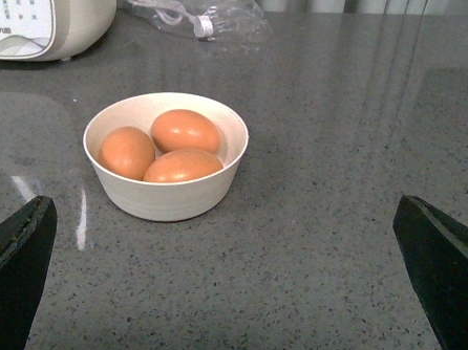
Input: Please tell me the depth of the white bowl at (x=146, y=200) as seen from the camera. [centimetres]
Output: Approximately 26.9 centimetres.
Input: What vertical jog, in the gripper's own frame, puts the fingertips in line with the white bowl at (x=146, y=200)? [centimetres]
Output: Shift 11.3 centimetres down.
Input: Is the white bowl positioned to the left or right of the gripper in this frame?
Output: It's left for the white bowl.
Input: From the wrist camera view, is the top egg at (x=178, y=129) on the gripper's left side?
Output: yes
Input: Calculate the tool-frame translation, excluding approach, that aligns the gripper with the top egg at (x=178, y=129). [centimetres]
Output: It's 1.2 centimetres left and 10.2 centimetres down.
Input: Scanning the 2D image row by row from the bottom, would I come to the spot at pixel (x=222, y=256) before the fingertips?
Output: Yes.
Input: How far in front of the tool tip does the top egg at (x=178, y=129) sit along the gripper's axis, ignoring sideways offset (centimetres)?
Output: Approx. 19.8 centimetres.
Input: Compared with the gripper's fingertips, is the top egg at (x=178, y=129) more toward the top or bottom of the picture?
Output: The top egg at (x=178, y=129) is closer to the top edge than the gripper's fingertips.
